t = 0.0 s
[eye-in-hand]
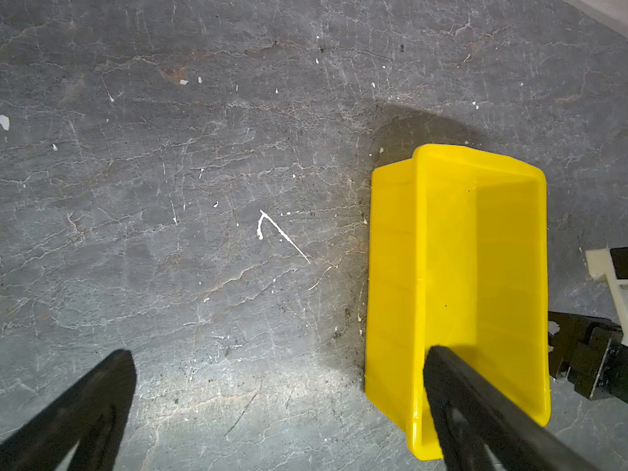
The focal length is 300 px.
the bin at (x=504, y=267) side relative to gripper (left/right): right
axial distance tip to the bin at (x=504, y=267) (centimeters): 21
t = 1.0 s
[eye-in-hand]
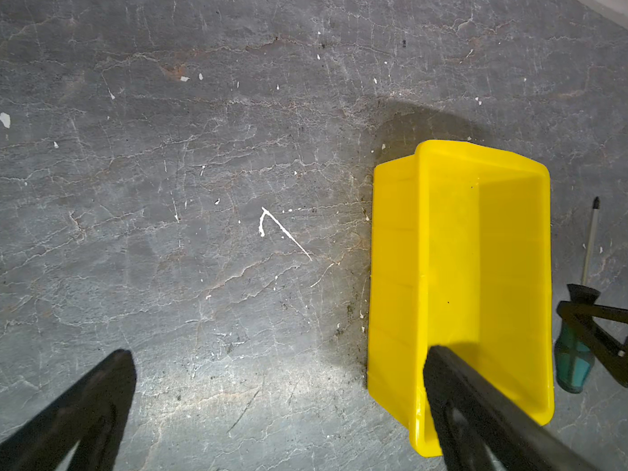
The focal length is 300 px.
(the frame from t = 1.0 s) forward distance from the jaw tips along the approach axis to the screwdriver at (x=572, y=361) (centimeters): 16
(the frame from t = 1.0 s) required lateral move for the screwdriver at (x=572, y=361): right
